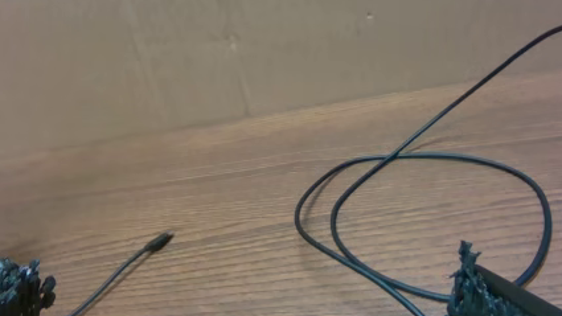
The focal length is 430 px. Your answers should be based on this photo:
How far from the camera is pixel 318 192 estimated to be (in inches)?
17.74

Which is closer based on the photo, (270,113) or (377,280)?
(377,280)

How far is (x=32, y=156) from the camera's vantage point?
2.407ft

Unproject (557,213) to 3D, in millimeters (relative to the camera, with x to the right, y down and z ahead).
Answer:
(214, 43, 353)

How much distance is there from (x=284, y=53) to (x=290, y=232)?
29.5 centimetres

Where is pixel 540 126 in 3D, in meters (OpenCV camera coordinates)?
(0.267, -0.034, 0.461)

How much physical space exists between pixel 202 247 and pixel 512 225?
26.4 cm

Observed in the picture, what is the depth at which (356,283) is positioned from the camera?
33.8cm

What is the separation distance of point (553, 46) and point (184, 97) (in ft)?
1.663

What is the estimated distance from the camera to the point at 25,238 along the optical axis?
19.67 inches

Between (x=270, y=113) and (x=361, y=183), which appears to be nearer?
(x=361, y=183)

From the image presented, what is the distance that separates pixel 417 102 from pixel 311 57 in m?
0.155

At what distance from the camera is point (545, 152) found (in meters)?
0.421

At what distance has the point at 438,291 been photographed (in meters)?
0.315

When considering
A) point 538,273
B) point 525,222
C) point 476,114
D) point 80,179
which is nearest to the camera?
point 538,273

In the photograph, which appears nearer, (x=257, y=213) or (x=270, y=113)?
(x=257, y=213)

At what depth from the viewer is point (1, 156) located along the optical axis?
0.770 meters

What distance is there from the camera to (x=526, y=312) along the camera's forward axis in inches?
3.00

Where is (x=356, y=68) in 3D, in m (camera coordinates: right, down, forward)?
(0.104, -0.126, 0.603)

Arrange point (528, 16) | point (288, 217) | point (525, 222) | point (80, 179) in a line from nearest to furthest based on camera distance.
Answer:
point (525, 222) → point (288, 217) → point (528, 16) → point (80, 179)

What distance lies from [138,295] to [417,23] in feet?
1.518

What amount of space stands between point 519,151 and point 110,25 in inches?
21.82

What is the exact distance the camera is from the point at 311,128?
0.576 meters
